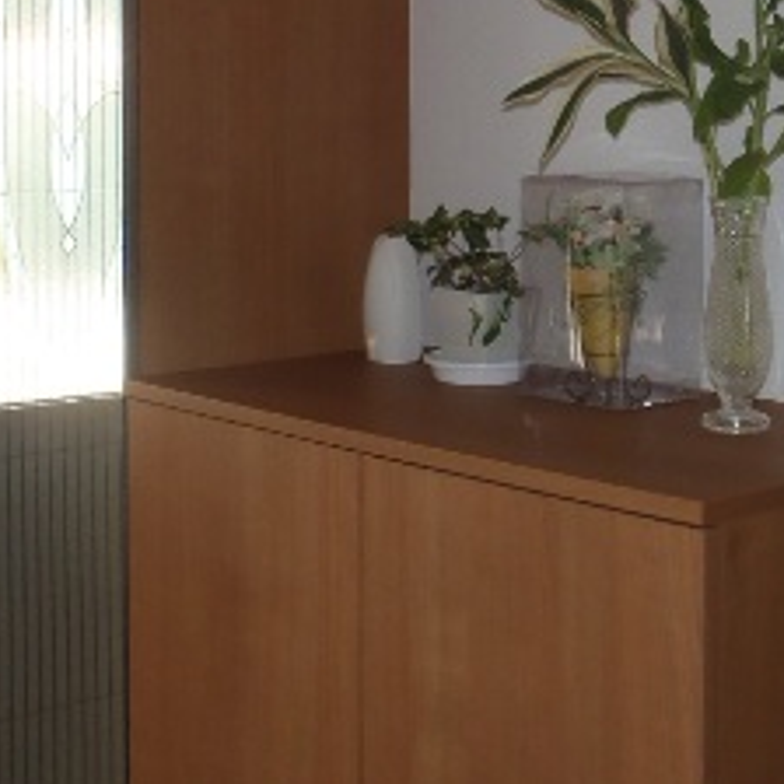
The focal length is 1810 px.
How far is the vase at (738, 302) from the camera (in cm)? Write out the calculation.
Edge pixels: (741, 198), (736, 436)
True size ≈ 23.3 cm
Apparent size = √((741 − 736)² + (436 − 198)²) = 238 px
Distance from the camera = focal length × true size / apparent size = 1810 × 23.3 / 238 = 177.2 cm
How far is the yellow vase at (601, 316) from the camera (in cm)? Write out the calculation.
Edge pixels: (601, 267), (601, 380)
True size ≈ 12.4 cm
Apparent size = 380 − 267 = 113 px
Distance from the camera = focal length × true size / apparent size = 1810 × 12.4 / 113 = 198.6 cm
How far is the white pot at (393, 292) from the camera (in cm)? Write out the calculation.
Edge pixels: (394, 234), (393, 367)
True size ≈ 16.3 cm
Apparent size = √((394 − 393)² + (367 − 234)²) = 133 px
Distance from the camera = focal length × true size / apparent size = 1810 × 16.3 / 133 = 221.8 cm
